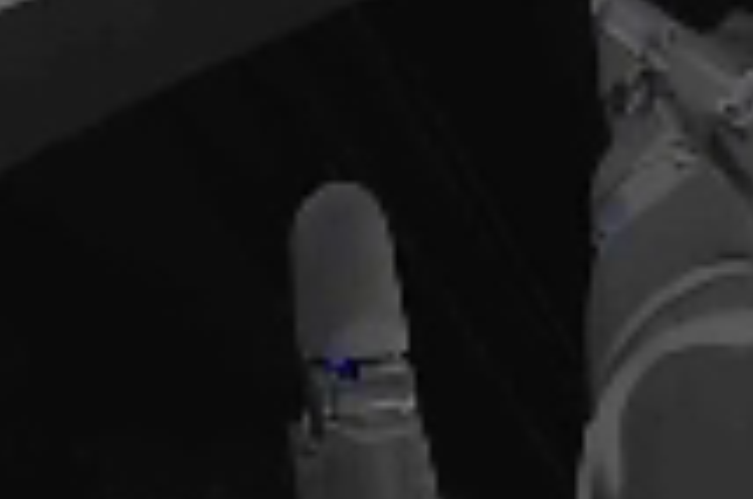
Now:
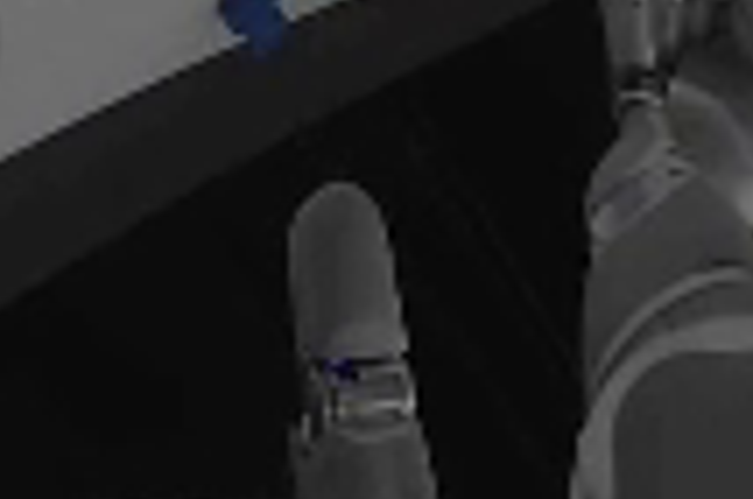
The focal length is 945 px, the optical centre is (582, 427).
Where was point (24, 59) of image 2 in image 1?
out of view
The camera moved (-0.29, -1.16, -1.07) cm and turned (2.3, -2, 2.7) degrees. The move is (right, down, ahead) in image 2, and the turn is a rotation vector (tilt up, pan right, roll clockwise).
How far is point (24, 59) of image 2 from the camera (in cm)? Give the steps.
Match in image 1: out of view, so can't triangulate
Depth: about 23.1 cm
